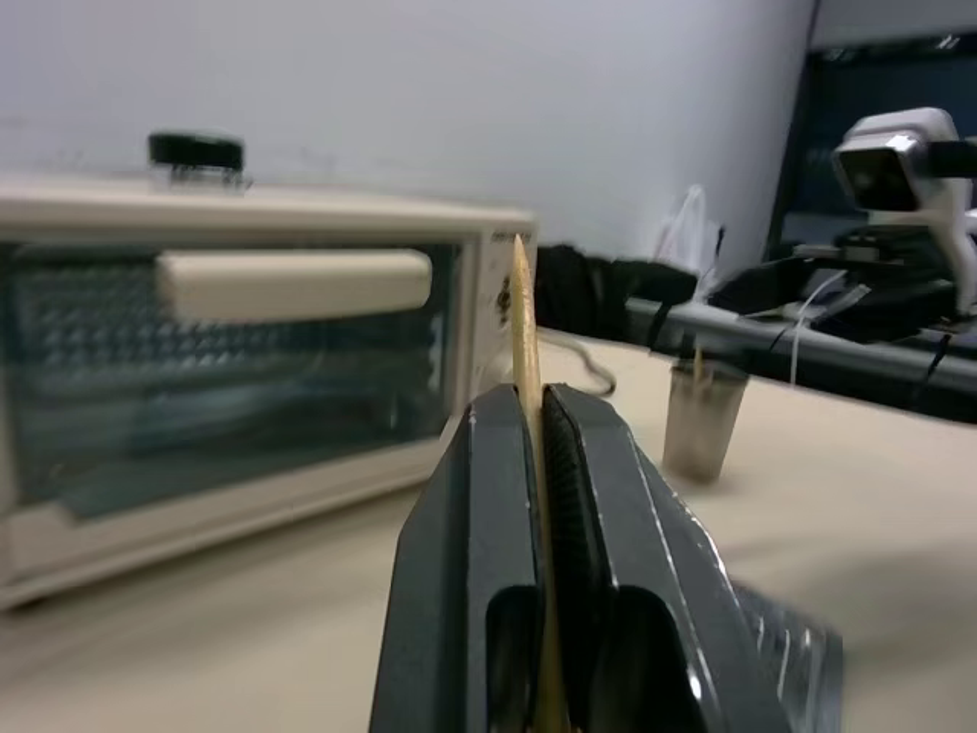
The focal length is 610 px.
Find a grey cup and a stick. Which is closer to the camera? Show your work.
Grey cup: at (706, 420), depth ≈ 47.1 cm
Stick: at (524, 322), depth ≈ 11.0 cm
Compare the depths: 11.0 < 47.1
Answer: stick
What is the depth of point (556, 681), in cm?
6.6
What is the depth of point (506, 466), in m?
0.070
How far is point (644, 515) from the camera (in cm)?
6.5
